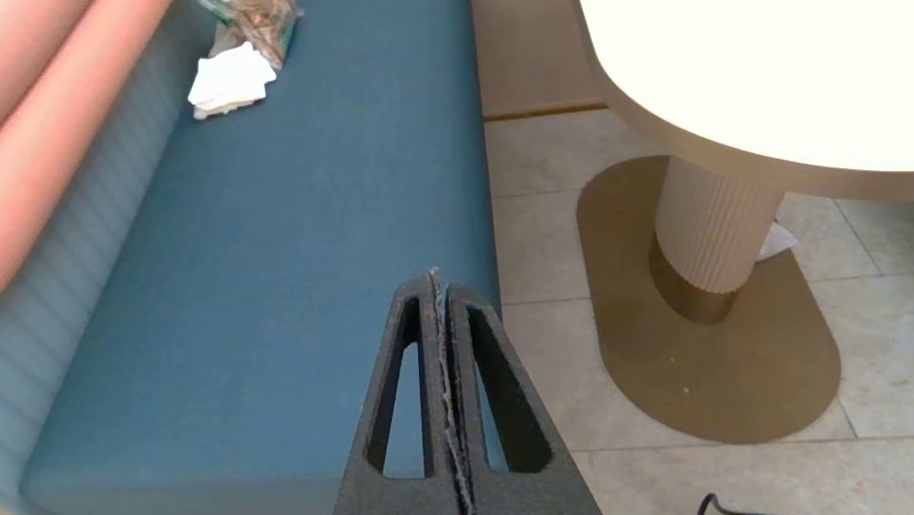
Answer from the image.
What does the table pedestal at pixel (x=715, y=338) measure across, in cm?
Around 38.9 cm.
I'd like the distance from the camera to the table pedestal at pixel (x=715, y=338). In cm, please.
Around 104.8 cm.
